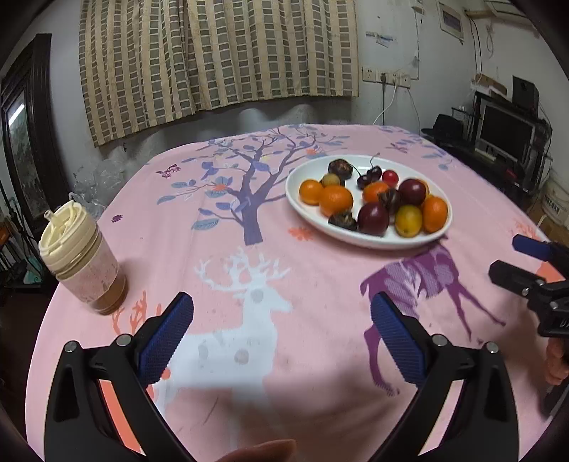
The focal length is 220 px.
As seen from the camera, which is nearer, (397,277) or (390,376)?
(390,376)

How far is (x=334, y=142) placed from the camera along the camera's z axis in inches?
21.54

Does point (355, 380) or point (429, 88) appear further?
point (429, 88)

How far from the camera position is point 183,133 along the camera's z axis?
38.10 inches

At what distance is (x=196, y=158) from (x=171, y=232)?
0.987ft

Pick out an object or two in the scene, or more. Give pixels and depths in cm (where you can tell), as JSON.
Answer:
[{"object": "white oval plate", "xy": [309, 213]}, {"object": "cream-lidded tumbler", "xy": [80, 263]}, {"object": "deer-patterned pink cloth", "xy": [249, 284], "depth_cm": 22.2}, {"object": "TV shelf", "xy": [479, 156]}]

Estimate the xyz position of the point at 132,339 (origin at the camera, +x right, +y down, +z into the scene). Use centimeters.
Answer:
(-5.7, 4.1, 6.2)

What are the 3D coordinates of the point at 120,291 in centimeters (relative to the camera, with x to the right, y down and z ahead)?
(-19.3, 6.9, 20.3)

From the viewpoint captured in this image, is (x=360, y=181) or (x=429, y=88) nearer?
(x=360, y=181)

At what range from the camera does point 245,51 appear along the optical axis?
2.460ft

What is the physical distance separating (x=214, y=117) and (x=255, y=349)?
1087 millimetres

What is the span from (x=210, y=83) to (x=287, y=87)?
0.37 metres

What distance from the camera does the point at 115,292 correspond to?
0.642ft

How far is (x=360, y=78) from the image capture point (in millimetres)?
909

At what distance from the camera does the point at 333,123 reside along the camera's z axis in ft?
3.49

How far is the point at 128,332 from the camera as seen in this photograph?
0.570 feet

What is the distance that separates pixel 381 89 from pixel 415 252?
46.47 inches

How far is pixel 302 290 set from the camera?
21.1 cm
